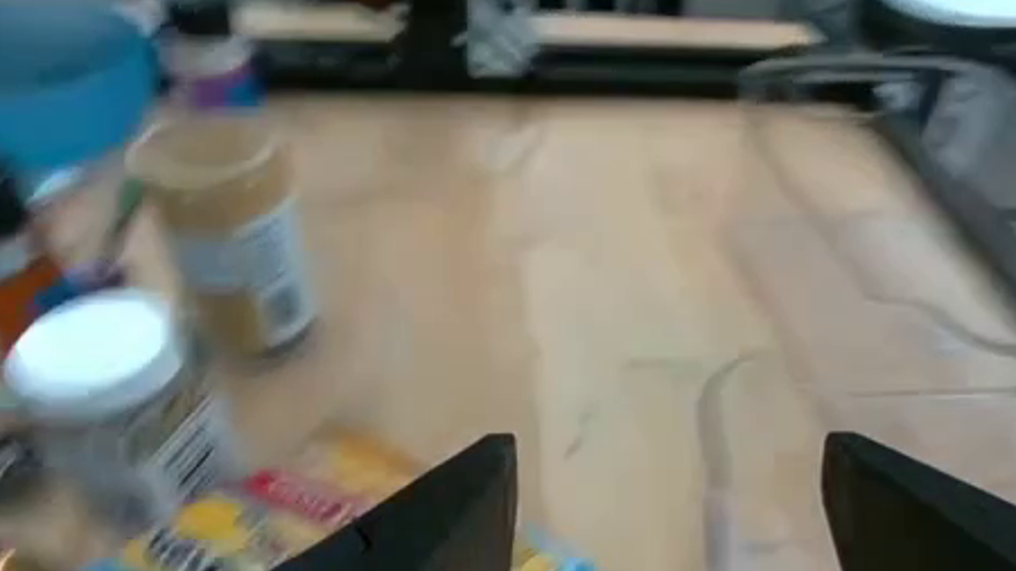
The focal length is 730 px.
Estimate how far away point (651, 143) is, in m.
0.565
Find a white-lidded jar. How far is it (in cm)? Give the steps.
Location: (129, 414)
Opposite edges: (63, 304), (176, 510)
Span in the image = sqrt((176 - 63)^2 + (510 - 304)^2) = 235 px
Actual span ≈ 7.8 cm
Depth = focal length * actual span / span in the image = 730 * 7.8 / 235 = 24.2 cm
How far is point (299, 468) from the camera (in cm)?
28.3
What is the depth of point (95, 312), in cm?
23.7
